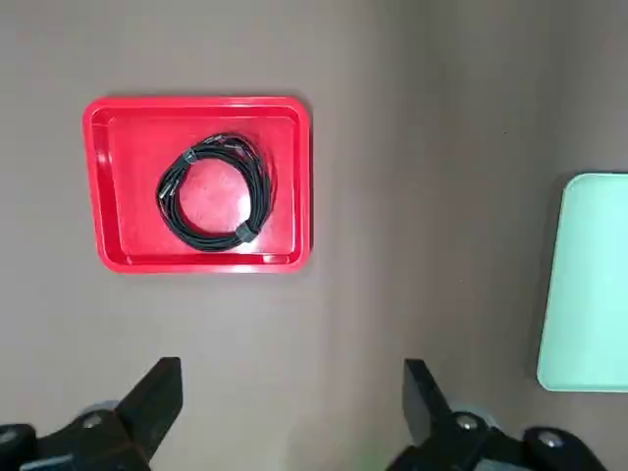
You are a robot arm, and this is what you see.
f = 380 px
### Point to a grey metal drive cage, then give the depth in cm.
I don't see the grey metal drive cage anywhere in the frame.

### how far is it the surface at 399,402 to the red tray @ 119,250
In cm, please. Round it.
About 54 cm

